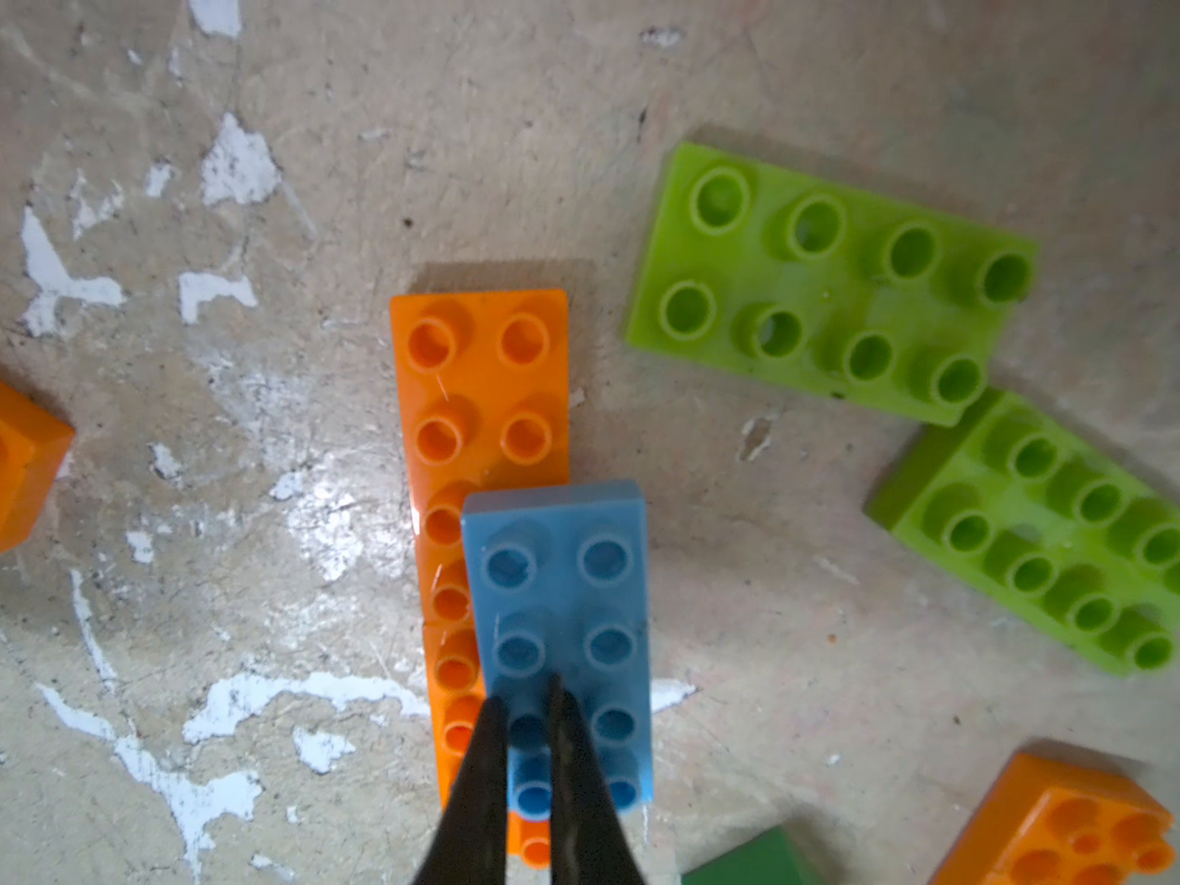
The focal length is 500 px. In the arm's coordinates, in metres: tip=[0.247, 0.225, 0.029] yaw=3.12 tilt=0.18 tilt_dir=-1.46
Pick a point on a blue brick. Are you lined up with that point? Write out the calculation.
Blue brick: pixel (555, 598)
Going straight down, the gripper lands at: (525, 725)
Gap right in the picture ≈ 0.005 m
Gap up in the picture ≈ 0.026 m
Picture right, in the arm's axes = (cos(yaw), sin(yaw)) = (cos(3.12), sin(3.12)) = (-1.000, 0.022)
Picture up, in the arm's axes = (-sin(yaw), cos(yaw)) = (-0.022, -1.000)
Move = gap right * picture right + gap up * picture up = 0.005 * (-1.000, 0.022) + 0.026 * (-0.022, -1.000) = (-0.006, -0.026) m
New position = tip + move = (0.247, 0.225) + (-0.006, -0.026) = (0.241, 0.199) m
Length of the move = sqrt((-0.006)^2 + (-0.026)^2) = 0.027 m
Lined up (within 0.02 m)? 0.027 >= 0.02, so no
